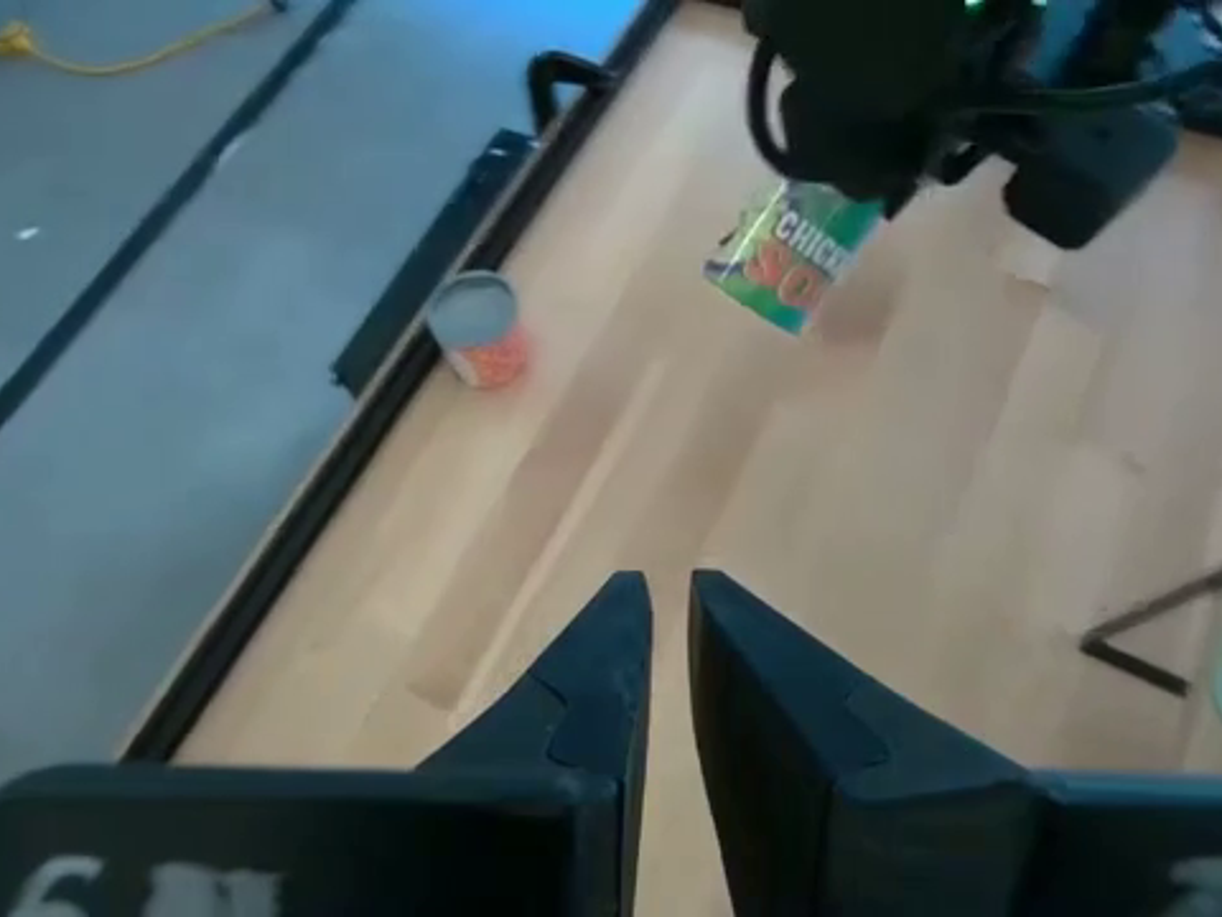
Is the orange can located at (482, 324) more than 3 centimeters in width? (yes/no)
Yes.
